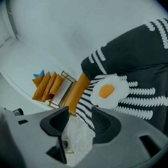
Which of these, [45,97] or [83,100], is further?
[45,97]

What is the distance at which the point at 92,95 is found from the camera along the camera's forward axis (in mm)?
451

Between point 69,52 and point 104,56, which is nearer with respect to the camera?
point 104,56

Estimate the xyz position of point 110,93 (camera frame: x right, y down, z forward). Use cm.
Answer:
(18.7, 6.9, 33.0)

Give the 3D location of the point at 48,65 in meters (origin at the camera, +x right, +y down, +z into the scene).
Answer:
(-0.806, -0.436, 0.928)

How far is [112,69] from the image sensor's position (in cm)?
44.3

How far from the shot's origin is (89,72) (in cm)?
66.4

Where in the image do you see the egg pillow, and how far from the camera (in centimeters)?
(108, 91), 35.0 centimeters

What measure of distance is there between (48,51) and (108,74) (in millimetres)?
1145

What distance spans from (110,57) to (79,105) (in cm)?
59.5

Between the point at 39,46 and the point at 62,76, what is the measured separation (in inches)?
34.68

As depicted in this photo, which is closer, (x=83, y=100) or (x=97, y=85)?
(x=97, y=85)

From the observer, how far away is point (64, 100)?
3.144 feet

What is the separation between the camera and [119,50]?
29.1cm

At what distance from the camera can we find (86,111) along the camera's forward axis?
46.3 centimetres

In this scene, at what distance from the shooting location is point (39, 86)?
61.8 centimetres

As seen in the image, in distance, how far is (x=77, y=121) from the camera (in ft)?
3.51

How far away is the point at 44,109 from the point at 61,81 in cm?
82.6
